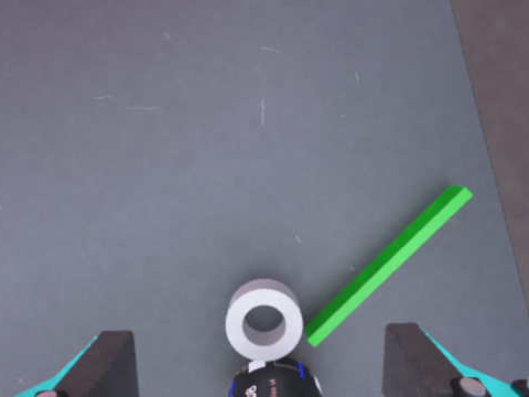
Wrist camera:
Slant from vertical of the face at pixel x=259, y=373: 0°
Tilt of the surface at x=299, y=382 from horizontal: 90°
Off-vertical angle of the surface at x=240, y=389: 0°
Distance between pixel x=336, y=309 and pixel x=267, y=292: 54 mm
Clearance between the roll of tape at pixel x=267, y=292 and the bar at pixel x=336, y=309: 6 mm
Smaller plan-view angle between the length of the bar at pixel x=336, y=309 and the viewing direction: 46°
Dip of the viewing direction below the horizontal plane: 83°
